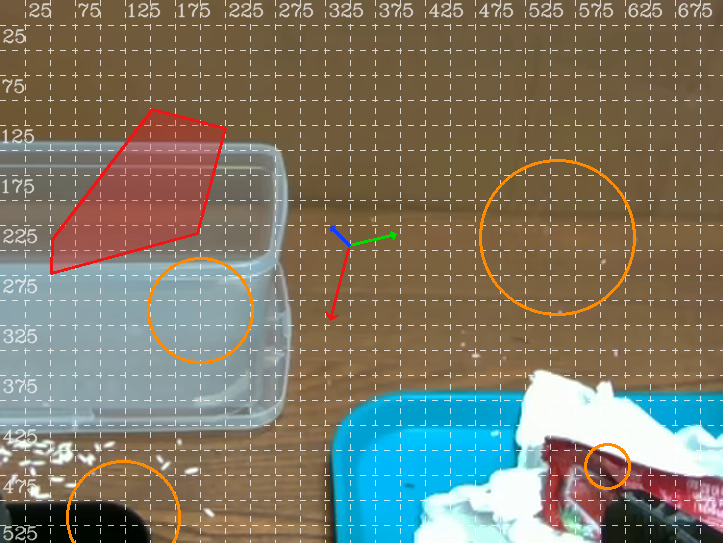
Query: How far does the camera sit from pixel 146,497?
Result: Maybe 29.9 cm.
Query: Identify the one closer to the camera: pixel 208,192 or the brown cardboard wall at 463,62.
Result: Pixel 208,192 is closer to the camera.
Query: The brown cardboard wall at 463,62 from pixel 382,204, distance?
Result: It comes to 14.8 cm.
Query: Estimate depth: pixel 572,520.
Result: Roughly 29.9 cm from the viewpoint.
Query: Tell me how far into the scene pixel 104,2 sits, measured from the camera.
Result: Approximately 51.6 cm.
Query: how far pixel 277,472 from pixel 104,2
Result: approx 42.3 cm
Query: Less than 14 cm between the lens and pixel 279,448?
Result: no
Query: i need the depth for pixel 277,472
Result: Close to 32.1 cm.
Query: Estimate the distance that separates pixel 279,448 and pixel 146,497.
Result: About 7.4 cm.
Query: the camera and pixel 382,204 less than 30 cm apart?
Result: no
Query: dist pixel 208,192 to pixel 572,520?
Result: Estimated: 31.3 cm.
